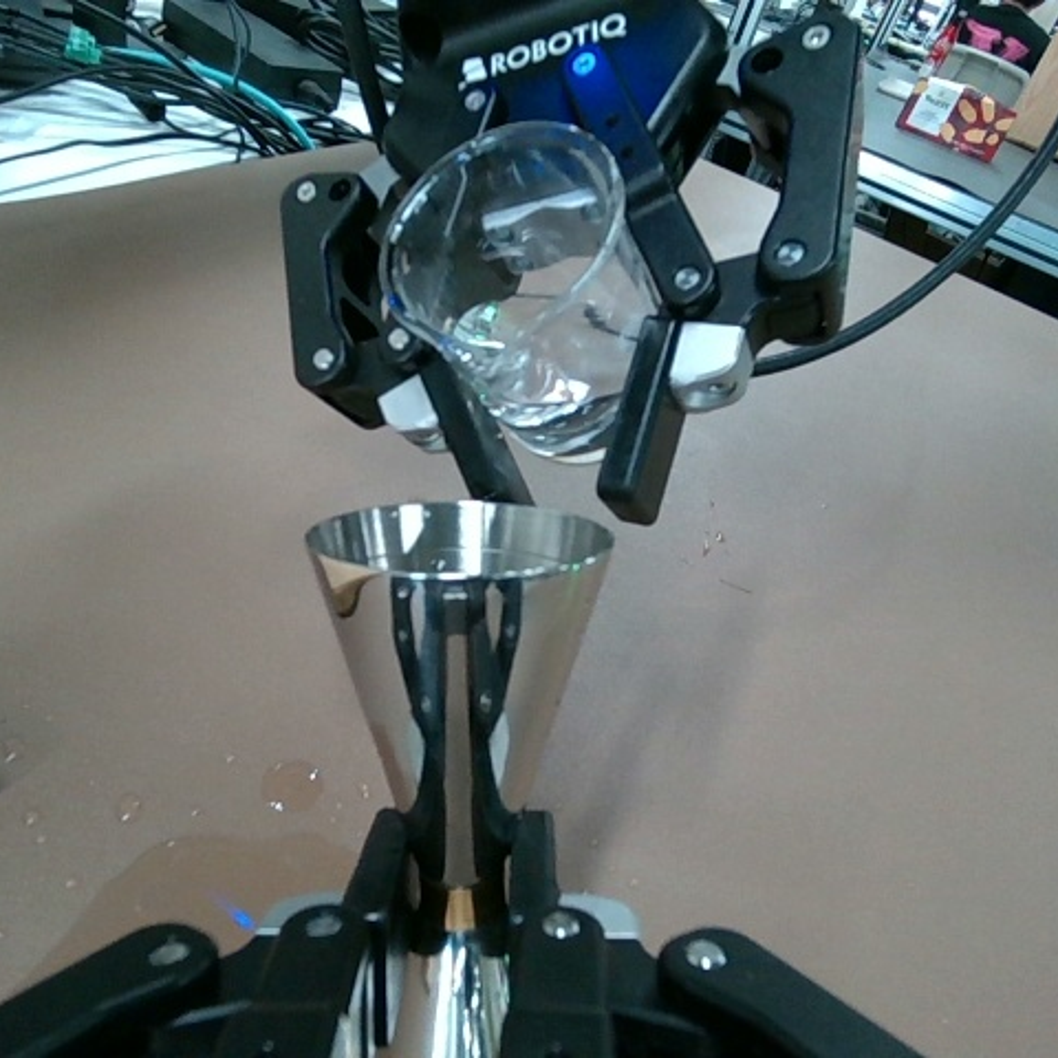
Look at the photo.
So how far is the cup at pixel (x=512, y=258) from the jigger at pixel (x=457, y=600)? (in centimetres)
about 10.1 cm
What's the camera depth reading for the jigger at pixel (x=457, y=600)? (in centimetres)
about 11.1 cm
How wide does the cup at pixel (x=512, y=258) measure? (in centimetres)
about 5.9 cm
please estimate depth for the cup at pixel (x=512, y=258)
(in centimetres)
about 18.4 cm
